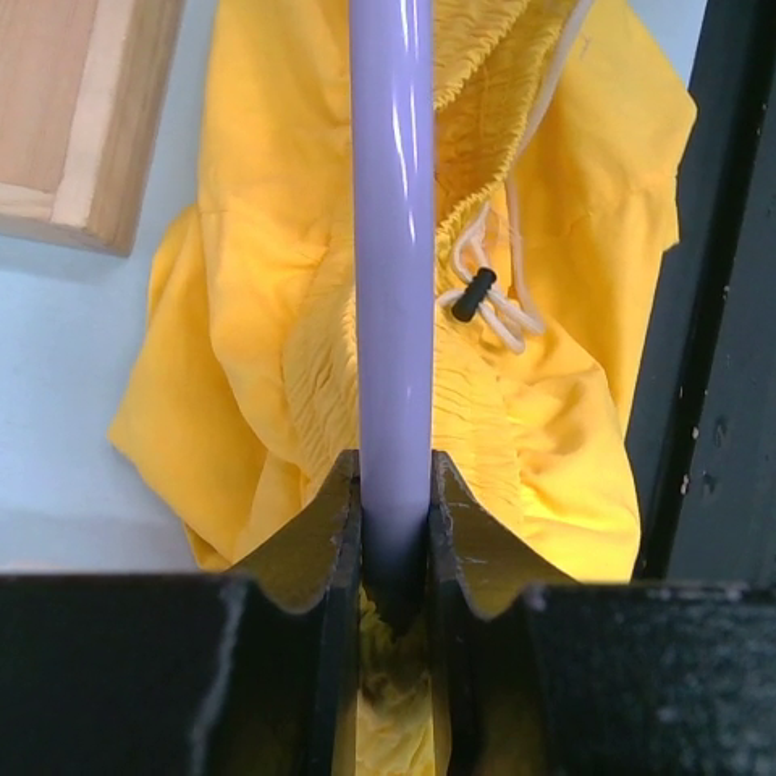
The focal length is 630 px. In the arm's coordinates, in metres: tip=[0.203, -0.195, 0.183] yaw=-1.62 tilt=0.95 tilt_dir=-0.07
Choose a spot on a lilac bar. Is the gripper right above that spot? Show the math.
Lilac bar: at (392, 31)
Going straight down, the gripper lands at: (398, 467)
Error right in the picture ≈ -0.001 m
Error up in the picture ≈ 0.064 m
Picture right, in the arm's axes = (cos(yaw), sin(yaw)) = (cos(-1.62), sin(-1.62)) = (-0.049, -0.999)
Picture up, in the arm's axes = (-sin(yaw), cos(yaw)) = (0.999, -0.049)
Move = error right × picture right + error up × picture up = -0.001 × (-0.049, -0.999) + 0.064 × (0.999, -0.049) = (0.064, -0.002) m
Goal = tip + move = (0.203, -0.195) + (0.064, -0.002) = (0.267, -0.197) m
Distance to move = √(0.064² + (-0.002)²) = 0.064 m
Lined up (within 0.02 m)? 0.064 ≥ 0.02, so no
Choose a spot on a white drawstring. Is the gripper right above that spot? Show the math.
White drawstring: at (514, 319)
Going straight down, the gripper lands at: (398, 467)
Error right in the picture ≈ 0.050 m
Error up in the picture ≈ 0.056 m
Picture right, in the arm's axes = (cos(yaw), sin(yaw)) = (cos(-1.62), sin(-1.62)) = (-0.049, -0.999)
Picture up, in the arm's axes = (-sin(yaw), cos(yaw)) = (0.999, -0.049)
Move = error right × picture right + error up × picture up = 0.050 × (-0.049, -0.999) + 0.056 × (0.999, -0.049) = (0.053, -0.053) m
Goal = tip + move = (0.203, -0.195) + (0.053, -0.053) = (0.256, -0.248) m
Distance to move = √(0.053² + (-0.053)²) = 0.075 m
Lined up (within 0.02 m)? 0.075 ≥ 0.02, so no
